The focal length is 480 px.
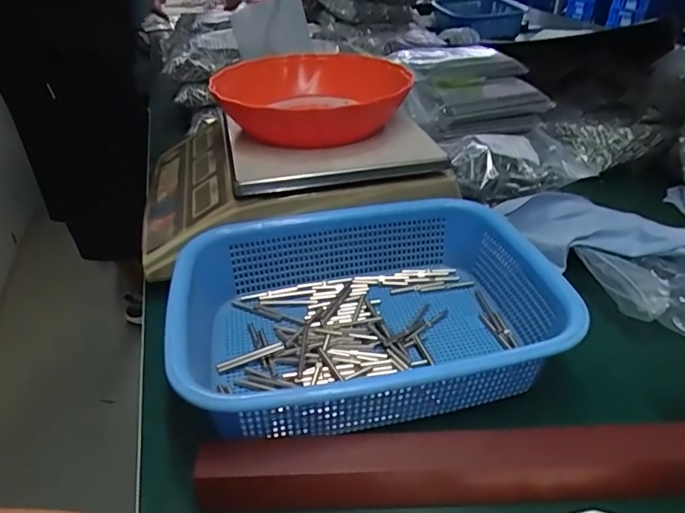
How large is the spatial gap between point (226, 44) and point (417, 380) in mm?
721

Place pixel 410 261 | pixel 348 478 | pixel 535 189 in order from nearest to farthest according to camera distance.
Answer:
pixel 348 478
pixel 410 261
pixel 535 189

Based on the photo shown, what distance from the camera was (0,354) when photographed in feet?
4.935

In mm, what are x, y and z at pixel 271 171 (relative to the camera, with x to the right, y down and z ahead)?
(-63, -75, 425)

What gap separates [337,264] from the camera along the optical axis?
0.471 metres

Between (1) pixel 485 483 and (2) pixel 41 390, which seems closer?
(1) pixel 485 483

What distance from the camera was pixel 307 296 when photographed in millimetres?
453

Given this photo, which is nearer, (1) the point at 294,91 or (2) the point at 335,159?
(2) the point at 335,159

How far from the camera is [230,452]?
0.928ft

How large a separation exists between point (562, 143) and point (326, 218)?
0.421 metres

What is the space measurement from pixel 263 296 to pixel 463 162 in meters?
0.262

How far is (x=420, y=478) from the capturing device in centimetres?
28.5

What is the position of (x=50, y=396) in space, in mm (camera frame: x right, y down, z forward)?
(-942, 451, 1553)

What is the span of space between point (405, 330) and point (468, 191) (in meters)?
0.198

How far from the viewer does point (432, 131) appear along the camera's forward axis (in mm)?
639

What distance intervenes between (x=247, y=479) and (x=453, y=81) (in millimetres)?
577

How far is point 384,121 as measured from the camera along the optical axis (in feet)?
1.650

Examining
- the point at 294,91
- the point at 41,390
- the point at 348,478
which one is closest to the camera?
the point at 348,478

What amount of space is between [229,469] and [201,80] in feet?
2.057

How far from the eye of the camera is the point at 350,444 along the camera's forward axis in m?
0.290

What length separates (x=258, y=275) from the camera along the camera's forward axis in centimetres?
45.3

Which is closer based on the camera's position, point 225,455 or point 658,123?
point 225,455

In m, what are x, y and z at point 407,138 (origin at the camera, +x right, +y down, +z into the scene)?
(0.070, -0.127, 0.519)
